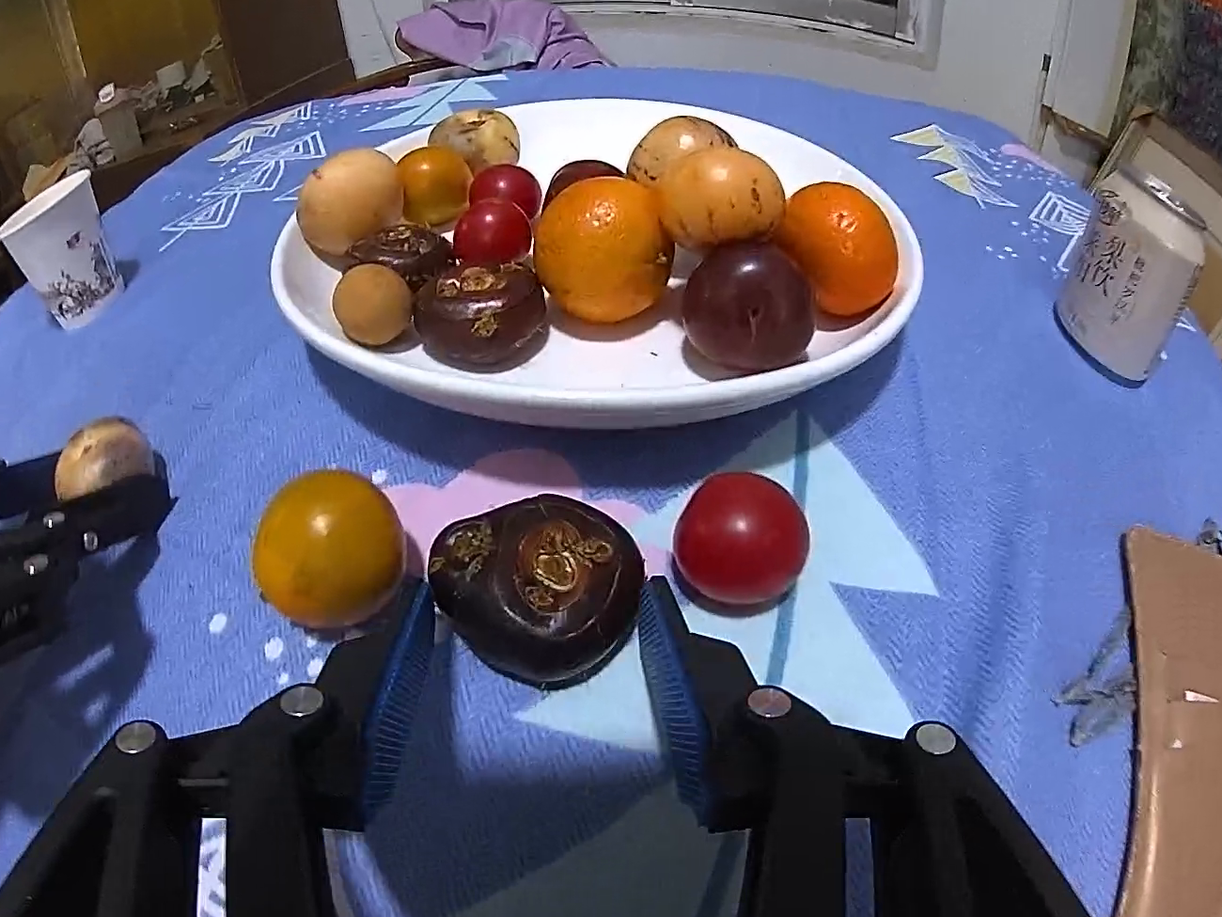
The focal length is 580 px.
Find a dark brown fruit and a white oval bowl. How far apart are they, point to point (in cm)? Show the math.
Dark brown fruit: pixel (538, 583), depth ≈ 11.5 cm
White oval bowl: pixel (602, 395), depth ≈ 12.8 cm
Gap across the image ≈ 4.2 cm
Depth gap = 12.8 − 11.5 = 1.3 cm
Distance = √(gap across the image² + depth gap²) = √(4.2² + 1.3²) = 4.4 cm
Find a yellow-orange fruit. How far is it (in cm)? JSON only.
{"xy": [326, 545], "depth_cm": 11.8}
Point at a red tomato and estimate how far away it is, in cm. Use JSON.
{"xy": [740, 539], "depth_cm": 11.7}
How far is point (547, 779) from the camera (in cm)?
11.0
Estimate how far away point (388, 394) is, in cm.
19.2
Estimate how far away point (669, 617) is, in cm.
10.3
